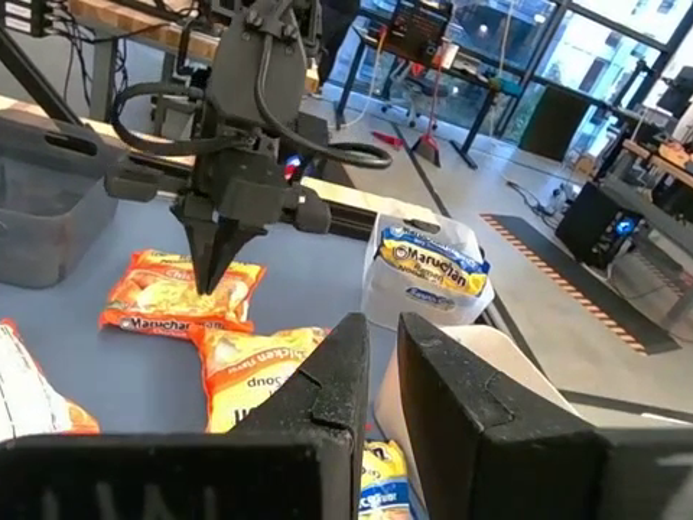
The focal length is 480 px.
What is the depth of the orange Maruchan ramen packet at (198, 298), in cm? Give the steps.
True size ≈ 12.2 cm
Endpoints: (114, 286), (247, 305)
Size in pixels = √((247 - 114)² + (305 - 286)²) = 134 px
Depth = focal length · true size / size in pixels = 480 · 12.2 / 134 = 43.7 cm
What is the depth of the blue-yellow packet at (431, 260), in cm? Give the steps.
True size ≈ 11.7 cm
Endpoints: (380, 239), (484, 283)
Size in pixels = √((484 - 380)² + (283 - 239)²) = 113 px
Depth = focal length · true size / size in pixels = 480 · 11.7 / 113 = 49.7 cm
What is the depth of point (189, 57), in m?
1.504
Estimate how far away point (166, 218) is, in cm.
58.5
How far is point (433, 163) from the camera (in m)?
3.941
